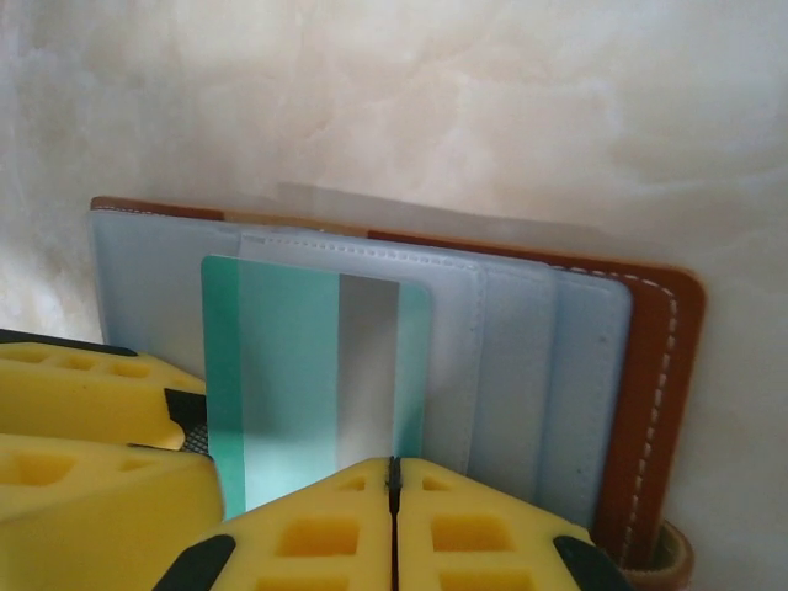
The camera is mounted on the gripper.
<question>How much should the claw move across and up or down to aim at the teal card at pixel [282, 369]? Reply in plain English.</question>
<answer>Translate 2.4cm left and 1.6cm up.</answer>
<question>How much more must the gripper move forward for its fingers to be level with the teal card at pixel [282, 369]? Reply in plain English.</question>
<answer>Estimated 1.6cm.</answer>
<question>sideways move needed to align with the sleeve pages at pixel [517, 358]? Reply in plain English.</question>
<answer>Something like 1.9cm right.</answer>
<question>does the gripper need to shift left to line up with the card holder at pixel [647, 358]</question>
<answer>no</answer>
